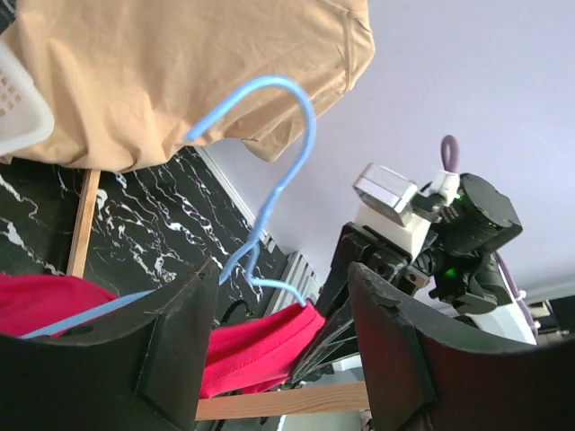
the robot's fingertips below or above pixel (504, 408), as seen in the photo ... above
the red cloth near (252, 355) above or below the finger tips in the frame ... below
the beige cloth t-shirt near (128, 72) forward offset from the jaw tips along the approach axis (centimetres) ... 34
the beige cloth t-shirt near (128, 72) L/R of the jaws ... left
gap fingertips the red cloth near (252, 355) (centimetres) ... 13
